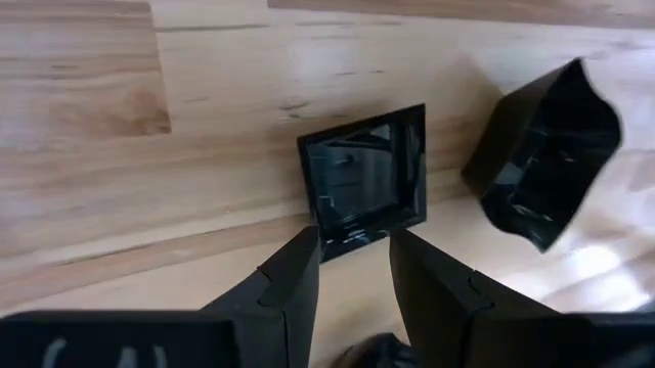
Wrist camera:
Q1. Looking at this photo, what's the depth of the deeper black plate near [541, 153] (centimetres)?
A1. 20.7 cm

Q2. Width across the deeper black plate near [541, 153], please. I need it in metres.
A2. 0.075 m

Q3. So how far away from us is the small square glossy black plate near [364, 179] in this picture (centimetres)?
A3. 15.6 cm

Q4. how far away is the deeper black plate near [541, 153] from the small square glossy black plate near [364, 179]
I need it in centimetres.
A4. 12.9 cm

